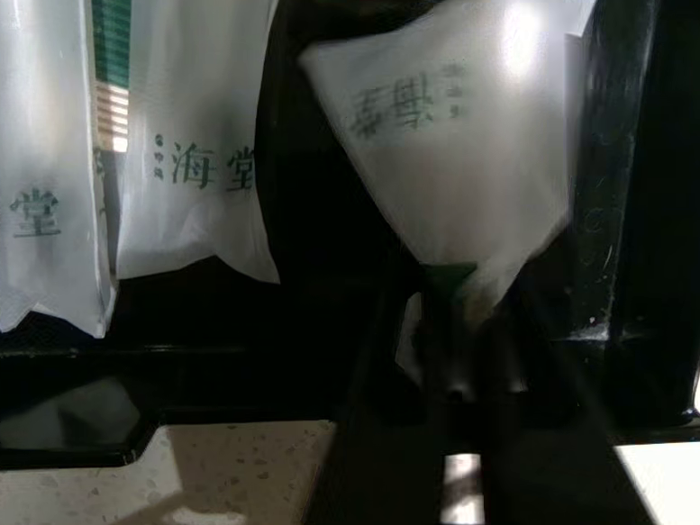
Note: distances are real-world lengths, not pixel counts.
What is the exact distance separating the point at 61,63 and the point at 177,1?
0.029 m

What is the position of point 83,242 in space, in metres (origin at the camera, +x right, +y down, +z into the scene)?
(-0.058, -0.004, 0.134)

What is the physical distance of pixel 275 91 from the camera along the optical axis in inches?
5.64

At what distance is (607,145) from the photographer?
0.496ft

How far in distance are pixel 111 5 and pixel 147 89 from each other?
0.063 ft

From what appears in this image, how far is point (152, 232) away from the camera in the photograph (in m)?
0.134

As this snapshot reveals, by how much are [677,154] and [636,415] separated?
0.213 ft

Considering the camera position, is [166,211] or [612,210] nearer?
[166,211]

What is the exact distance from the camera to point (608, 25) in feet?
0.472

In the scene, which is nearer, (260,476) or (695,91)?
(695,91)

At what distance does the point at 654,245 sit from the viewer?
5.76 inches

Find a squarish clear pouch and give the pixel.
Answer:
[459, 126]

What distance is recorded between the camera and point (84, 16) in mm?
128

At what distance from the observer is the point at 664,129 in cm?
14.2

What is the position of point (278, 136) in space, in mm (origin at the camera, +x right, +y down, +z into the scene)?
(-17, -31, 146)

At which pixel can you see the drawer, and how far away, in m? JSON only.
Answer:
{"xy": [640, 215], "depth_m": 0.150}

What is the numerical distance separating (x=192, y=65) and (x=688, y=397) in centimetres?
13.5

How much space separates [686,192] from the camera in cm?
13.7
